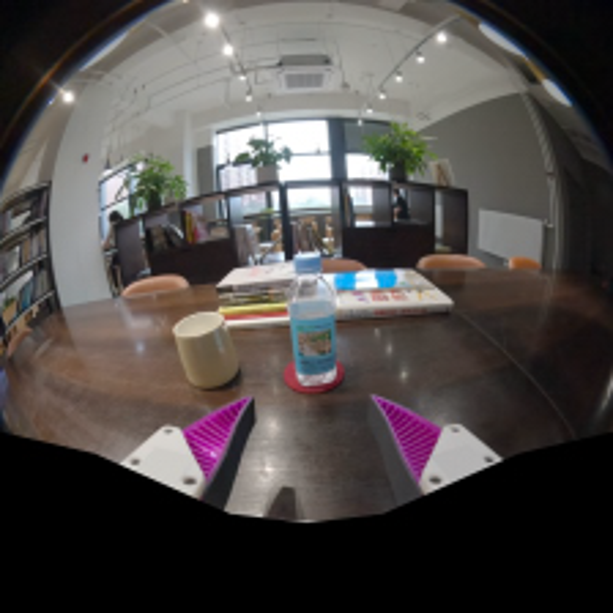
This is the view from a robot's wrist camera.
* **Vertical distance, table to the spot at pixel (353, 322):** 0.0 cm.
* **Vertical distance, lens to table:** 23.1 cm.
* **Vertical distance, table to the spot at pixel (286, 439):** 0.0 cm.
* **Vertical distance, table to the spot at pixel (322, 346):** 6.8 cm.
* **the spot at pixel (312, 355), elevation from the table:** 5.6 cm.
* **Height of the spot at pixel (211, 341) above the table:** 7.4 cm.
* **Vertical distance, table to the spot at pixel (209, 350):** 6.2 cm.
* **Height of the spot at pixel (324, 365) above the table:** 3.8 cm.
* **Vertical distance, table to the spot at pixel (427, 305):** 2.2 cm.
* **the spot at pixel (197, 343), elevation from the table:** 7.8 cm.
